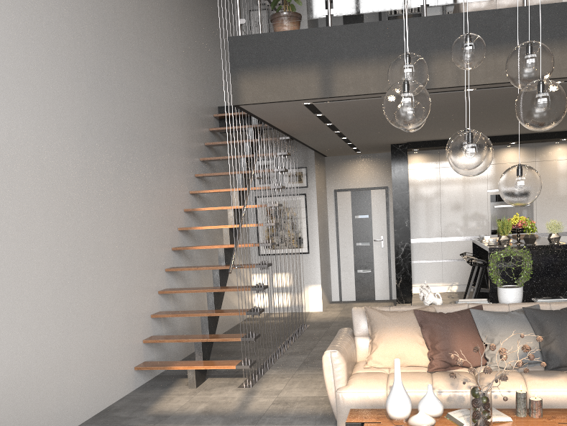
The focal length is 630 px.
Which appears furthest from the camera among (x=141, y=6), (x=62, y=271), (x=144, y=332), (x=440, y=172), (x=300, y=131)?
(x=440, y=172)

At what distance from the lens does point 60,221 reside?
16.9 ft

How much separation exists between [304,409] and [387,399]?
66.7 inches

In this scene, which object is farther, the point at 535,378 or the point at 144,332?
the point at 144,332

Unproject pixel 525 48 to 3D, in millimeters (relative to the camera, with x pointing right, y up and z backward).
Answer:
(1220, 820, -3235)

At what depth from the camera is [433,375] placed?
178 inches

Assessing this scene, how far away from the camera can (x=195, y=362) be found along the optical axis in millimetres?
6208

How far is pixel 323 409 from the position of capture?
5.11 m

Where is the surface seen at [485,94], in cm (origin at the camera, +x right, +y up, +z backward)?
(189, 110, -598)

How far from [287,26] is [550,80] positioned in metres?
3.58

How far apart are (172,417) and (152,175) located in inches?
112

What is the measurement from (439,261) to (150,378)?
5.46 meters

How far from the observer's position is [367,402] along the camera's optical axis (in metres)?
4.39

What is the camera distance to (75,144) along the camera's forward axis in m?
5.50

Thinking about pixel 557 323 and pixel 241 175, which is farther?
pixel 241 175

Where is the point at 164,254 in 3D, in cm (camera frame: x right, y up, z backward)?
(-133, -47, -714)

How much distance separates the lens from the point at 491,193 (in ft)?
32.7

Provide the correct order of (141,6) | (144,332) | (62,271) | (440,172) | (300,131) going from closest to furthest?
1. (62,271)
2. (144,332)
3. (141,6)
4. (300,131)
5. (440,172)

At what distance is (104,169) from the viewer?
5.95 m

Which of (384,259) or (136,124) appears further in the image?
(384,259)

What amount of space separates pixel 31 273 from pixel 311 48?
119 inches

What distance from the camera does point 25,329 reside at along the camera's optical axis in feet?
15.0

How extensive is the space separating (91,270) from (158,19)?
131 inches
